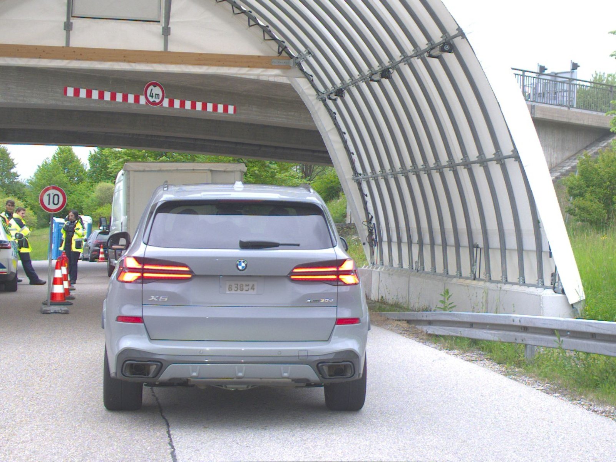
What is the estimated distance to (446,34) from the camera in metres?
18.6

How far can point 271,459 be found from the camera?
830 cm

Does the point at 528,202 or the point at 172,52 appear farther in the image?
the point at 172,52

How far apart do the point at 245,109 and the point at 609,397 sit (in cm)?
3052

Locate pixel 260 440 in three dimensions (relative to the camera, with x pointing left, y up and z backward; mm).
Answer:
(328, -1419, -8993)

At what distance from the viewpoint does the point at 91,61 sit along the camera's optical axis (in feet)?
84.3

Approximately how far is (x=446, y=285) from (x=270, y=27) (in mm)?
7523

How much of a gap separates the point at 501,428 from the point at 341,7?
13289 millimetres

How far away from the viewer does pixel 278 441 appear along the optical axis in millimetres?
9060

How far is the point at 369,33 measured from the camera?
2169cm

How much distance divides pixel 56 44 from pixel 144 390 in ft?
56.6

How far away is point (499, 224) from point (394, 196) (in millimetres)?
5723

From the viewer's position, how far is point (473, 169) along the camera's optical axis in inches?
798

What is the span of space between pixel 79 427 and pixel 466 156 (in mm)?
12042

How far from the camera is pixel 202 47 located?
26.2m

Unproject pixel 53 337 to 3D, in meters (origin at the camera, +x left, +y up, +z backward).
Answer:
(3.08, -1.29, -16.00)

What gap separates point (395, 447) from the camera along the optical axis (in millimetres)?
8834

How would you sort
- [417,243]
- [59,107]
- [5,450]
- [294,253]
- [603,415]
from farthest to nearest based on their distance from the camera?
[59,107] → [417,243] → [603,415] → [294,253] → [5,450]

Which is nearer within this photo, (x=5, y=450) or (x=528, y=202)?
(x=5, y=450)

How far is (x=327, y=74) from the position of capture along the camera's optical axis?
25748 mm

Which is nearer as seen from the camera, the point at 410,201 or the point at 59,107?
the point at 410,201

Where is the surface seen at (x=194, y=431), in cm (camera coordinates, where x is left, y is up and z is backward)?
(80, -141, -934)

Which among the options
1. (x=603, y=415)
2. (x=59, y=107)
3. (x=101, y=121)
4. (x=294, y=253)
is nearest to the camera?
(x=294, y=253)
